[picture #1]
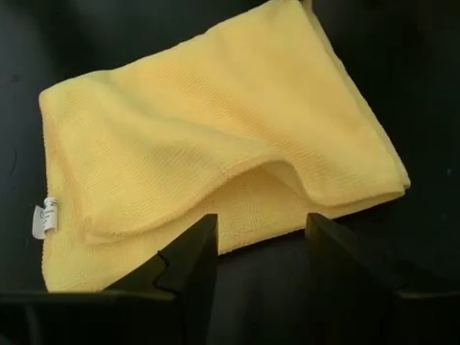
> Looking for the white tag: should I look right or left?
Left
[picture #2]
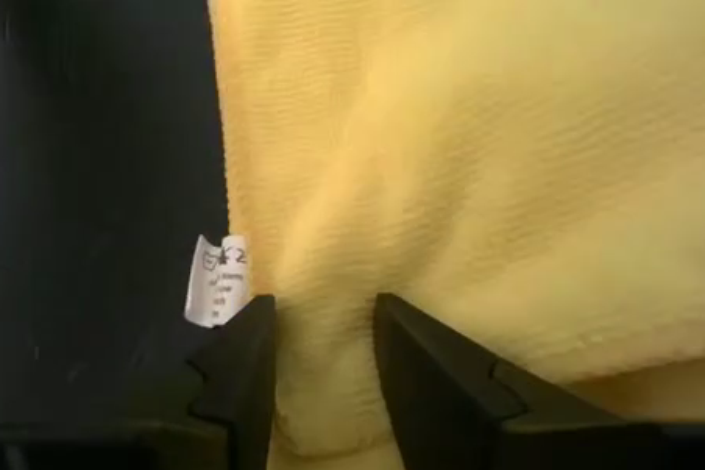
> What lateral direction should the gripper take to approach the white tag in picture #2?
Left
